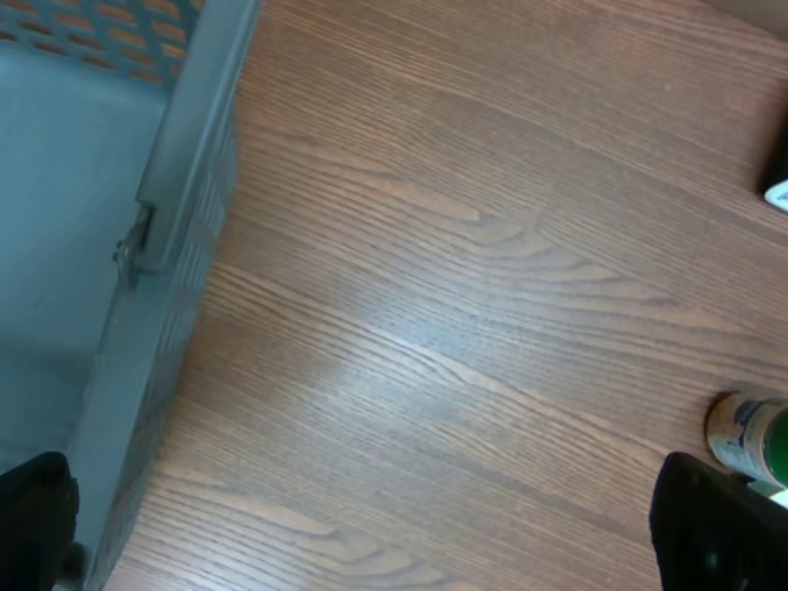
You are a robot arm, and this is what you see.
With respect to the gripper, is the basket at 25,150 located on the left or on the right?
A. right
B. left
B. left

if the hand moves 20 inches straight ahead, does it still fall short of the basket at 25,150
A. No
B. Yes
A. No

